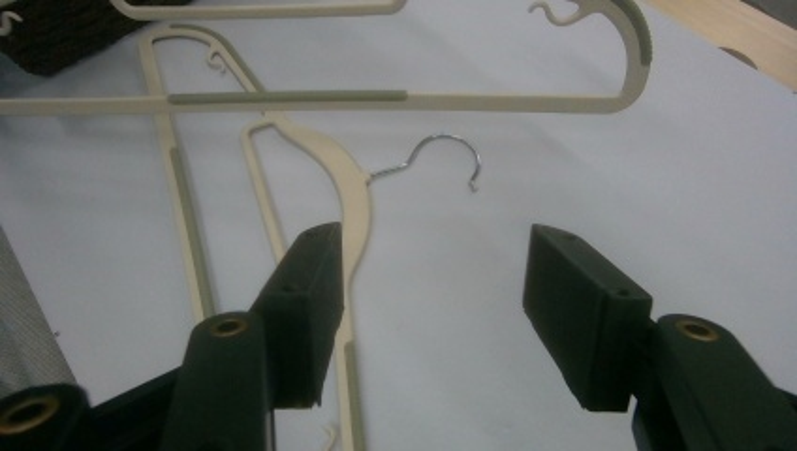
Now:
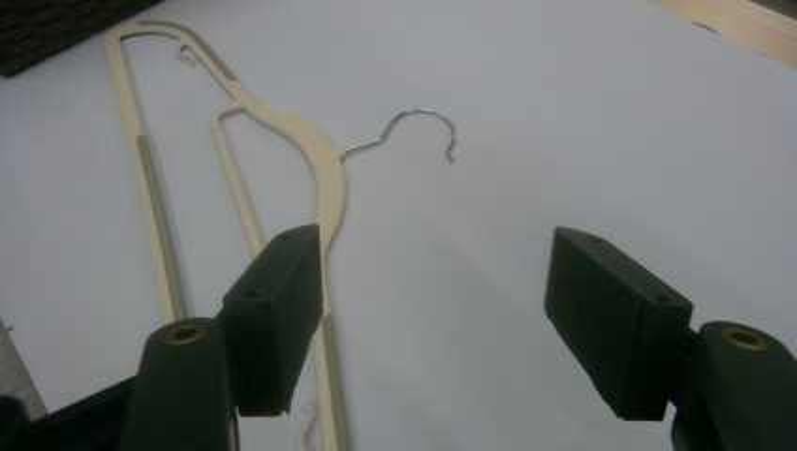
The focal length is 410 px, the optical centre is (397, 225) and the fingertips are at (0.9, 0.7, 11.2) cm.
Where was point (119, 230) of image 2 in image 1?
[154, 240]
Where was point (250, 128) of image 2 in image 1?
[279, 145]
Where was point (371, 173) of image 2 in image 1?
[395, 199]
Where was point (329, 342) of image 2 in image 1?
[351, 368]
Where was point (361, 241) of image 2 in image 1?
[384, 268]
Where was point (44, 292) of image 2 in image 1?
[85, 297]
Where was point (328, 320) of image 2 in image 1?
[350, 346]
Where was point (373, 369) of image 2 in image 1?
[389, 393]
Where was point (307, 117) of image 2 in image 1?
[334, 136]
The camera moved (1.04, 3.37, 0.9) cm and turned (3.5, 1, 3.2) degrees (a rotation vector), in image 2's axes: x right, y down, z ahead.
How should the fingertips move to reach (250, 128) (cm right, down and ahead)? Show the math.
Same point in image 1: (279, 145)
Lens distortion: small
With the camera's turn undone = (279, 145) rotated by (-3.5, -1, -3.2) degrees = (269, 177)
Disparity in y = 177 - 128 = 49 px
Pixels from centre = 177 - 225 = -48 px
Depth = (focal length × move down - pixels from centre × move ahead) / disparity = (410 × 3.37 - (-48) × 0.9) / 49 = (1381.7 - (-43.2)) / 49 = 1424.9 / 49 = 29.1 cm
Right of the camera = (x - centre x) × depth / focal length = (250 - 397) × 29.1 / 410 = -10.4 cm
Down from the camera = (y - centre y) × depth / focal length = (128 - 225) × 29.1 / 410 = -6.9 cm
From the fingertips = (right, down, depth) - fingertips = (-10.4, -6.9, 29.1) - (0.9, 0.7, 11.2) = (-11.3, -7.6, 17.9) cm
Is that point where the fingertips would close? no
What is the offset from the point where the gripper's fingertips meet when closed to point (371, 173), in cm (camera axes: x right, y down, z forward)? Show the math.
Same point in image 1: (395, 199)
Lens distortion: small
With the camera's turn undone = (395, 199) rotated by (-3.5, -1, -3.2) degrees = (387, 224)
Disparity in y = 224 - 173 = 51 px
Pixels from centre = 224 - 225 = -1 px
Depth = (focal length × move down - pixels from centre × move ahead) / disparity = (410 × 3.37 - (-1) × 0.9) / 51 = (1381.7 - (-0.9)) / 51 = 1382.6 / 51 = 27.1 cm
Right of the camera = (x - centre x) × depth / focal length = (371 - 397) × 27.1 / 410 = -1.7 cm
Down from the camera = (y - centre y) × depth / focal length = (173 - 225) × 27.1 / 410 = -3.4 cm
From the fingertips = (right, down, depth) - fingertips = (-1.7, -3.4, 27.1) - (0.9, 0.7, 11.2) = (-2.6, -4.1, 15.9) cm
Is that point where the fingertips would close? no
